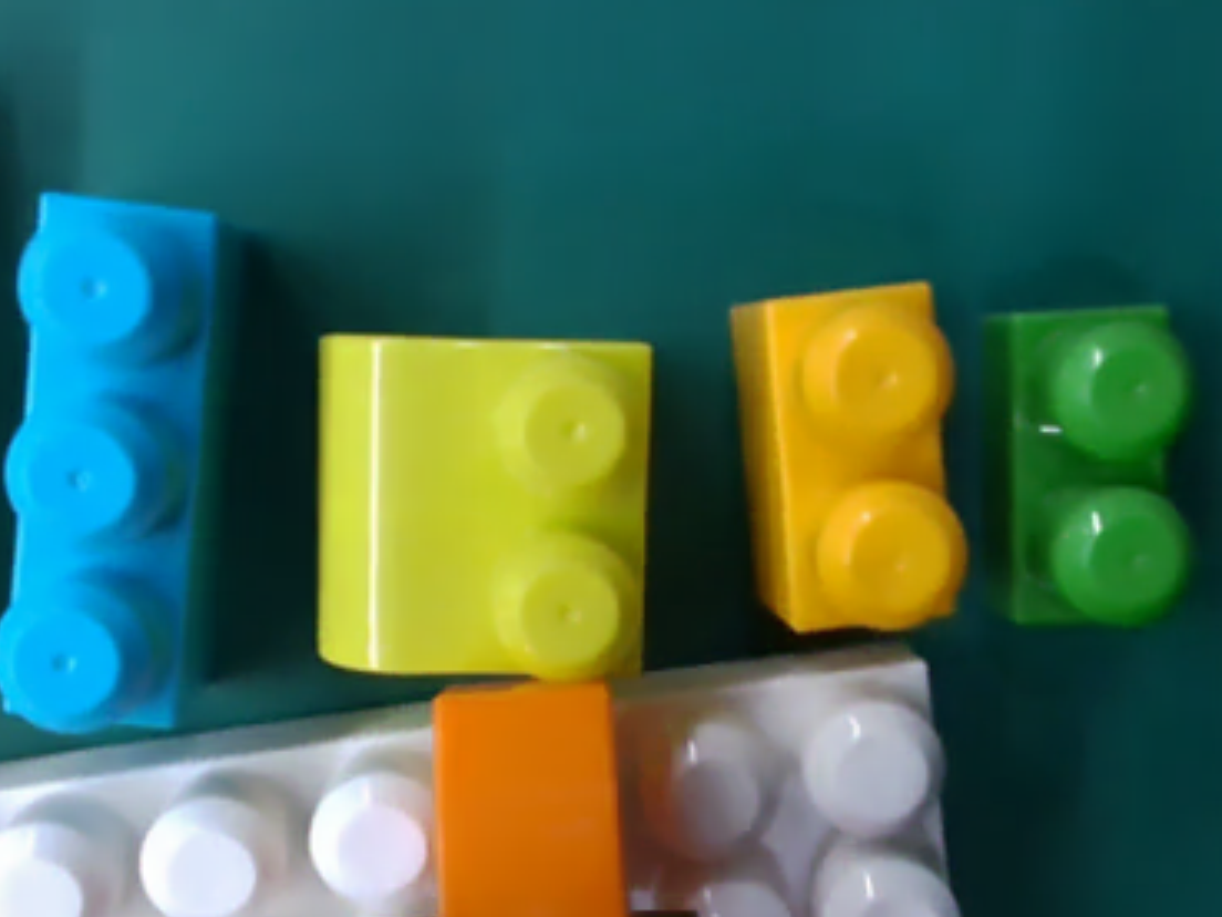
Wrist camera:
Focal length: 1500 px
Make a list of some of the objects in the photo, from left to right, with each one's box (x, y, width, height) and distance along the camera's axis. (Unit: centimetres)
yellow toy brick: [319, 336, 332, 345]; 27.7 cm
yellow toy brick: [731, 282, 235, 349]; 26.5 cm
lime green toy brick: [983, 306, 209, 322]; 28.6 cm

